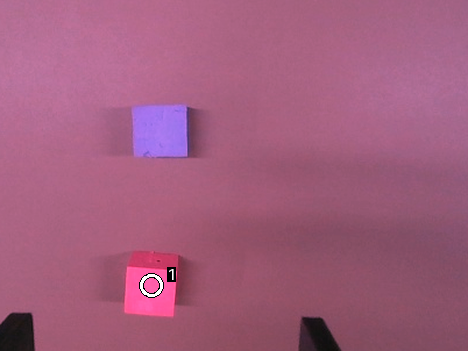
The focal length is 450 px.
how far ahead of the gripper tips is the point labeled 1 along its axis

366 millimetres

